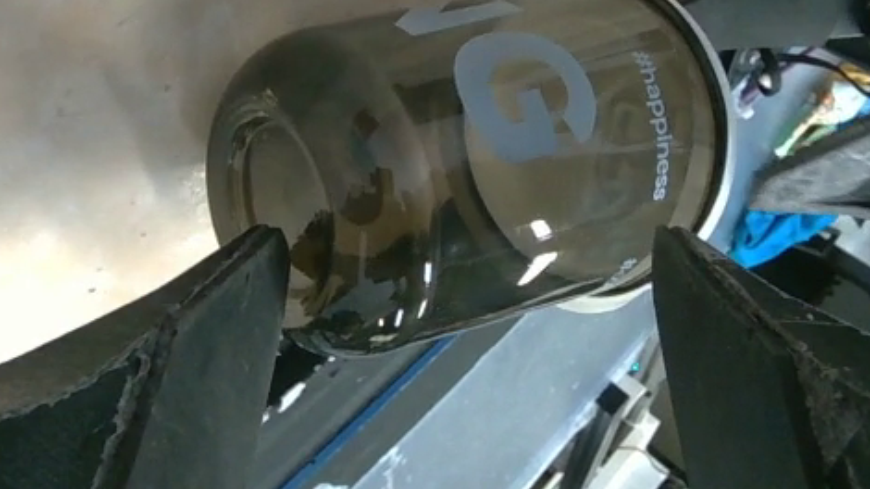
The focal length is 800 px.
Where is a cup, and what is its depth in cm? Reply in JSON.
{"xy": [467, 141], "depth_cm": 14.0}
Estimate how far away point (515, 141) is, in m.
0.145
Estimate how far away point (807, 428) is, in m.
0.081
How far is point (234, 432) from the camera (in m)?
0.116
